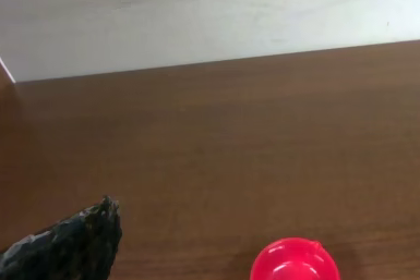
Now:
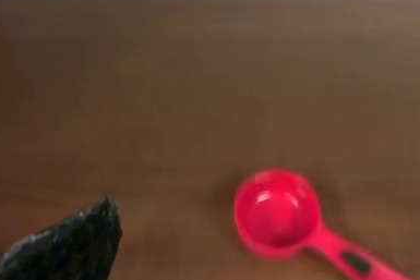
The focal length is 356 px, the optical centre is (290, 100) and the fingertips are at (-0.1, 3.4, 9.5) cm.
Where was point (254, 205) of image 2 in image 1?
[271, 276]
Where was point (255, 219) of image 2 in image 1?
out of view
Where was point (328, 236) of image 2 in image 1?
out of view
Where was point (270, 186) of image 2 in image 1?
[286, 255]
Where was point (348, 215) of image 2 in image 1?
[369, 278]
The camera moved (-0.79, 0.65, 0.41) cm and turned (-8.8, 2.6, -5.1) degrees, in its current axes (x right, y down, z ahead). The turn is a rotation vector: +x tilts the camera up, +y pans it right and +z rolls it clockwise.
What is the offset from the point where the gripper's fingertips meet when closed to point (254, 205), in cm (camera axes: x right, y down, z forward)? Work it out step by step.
Match in image 1: (271, 276)
Lens distortion: small
Without the rotation = (271, 276) rotated by (8.8, -2.6, 5.1) degrees = (244, 210)
Parallax in x = 244 - 254 = -10 px
Pixels from centre = 244 - 290 = -46 px
Depth = (focal length * move right - pixels from centre * move ahead) / parallax = (356 * (-0.79) - (-46) * 0.41) / (-10) = (-281.24 - (-18.86)) / (-10) = -262.38 / (-10) = 26.2 cm
Right of the camera = (x - centre x) * depth / focal length = (254 - 290) * 26.2 / 356 = -2.6 cm
Down from the camera = (y - centre y) * depth / focal length = (205 - 100) * 26.2 / 356 = 7.7 cm
From the fingertips = (right, down, depth) - fingertips = (-2.6, 7.7, 26.2) - (-0.1, 3.4, 9.5) = (-2.5, 4.3, 16.7) cm
Between the fingers? no
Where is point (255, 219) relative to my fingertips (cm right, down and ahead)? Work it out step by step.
Match in image 1: out of view, so can't triangulate
Depth ≈ 25.3 cm
Right of the camera = (x - centre x) * depth / focal length = (255 - 290) * 25.3 / 356 = -2.5 cm
Down from the camera = (y - centre y) * depth / focal length = (219 - 100) * 25.3 / 356 = 8.5 cm
From the fingertips = (right, down, depth) - fingertips = (-2.5, 8.5, 25.3) - (-0.1, 3.4, 9.5) = (-2.4, 5.1, 15.8) cm
Between the fingers? no
